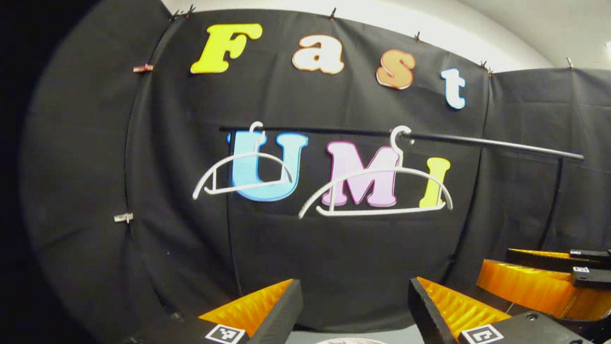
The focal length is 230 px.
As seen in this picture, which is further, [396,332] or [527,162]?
[396,332]

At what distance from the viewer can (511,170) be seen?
611 millimetres

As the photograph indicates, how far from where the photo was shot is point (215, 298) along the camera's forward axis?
81.0cm

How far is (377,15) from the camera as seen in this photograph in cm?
78.1

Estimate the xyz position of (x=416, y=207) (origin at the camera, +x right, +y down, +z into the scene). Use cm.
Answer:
(43.9, 16.3, 81.6)

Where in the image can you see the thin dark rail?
[470, 140]

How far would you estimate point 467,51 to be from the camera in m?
0.75

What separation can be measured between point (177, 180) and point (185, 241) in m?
0.27

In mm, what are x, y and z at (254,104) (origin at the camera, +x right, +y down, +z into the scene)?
(-192, -269, 767)

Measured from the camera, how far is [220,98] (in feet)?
2.49

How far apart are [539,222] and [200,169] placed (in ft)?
4.38

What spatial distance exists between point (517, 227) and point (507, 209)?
99 mm

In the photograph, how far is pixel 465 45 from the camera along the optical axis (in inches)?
29.46

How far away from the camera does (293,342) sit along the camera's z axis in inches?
30.53

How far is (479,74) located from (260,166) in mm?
1073

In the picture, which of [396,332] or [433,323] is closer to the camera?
[433,323]

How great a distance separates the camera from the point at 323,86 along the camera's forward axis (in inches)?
30.62
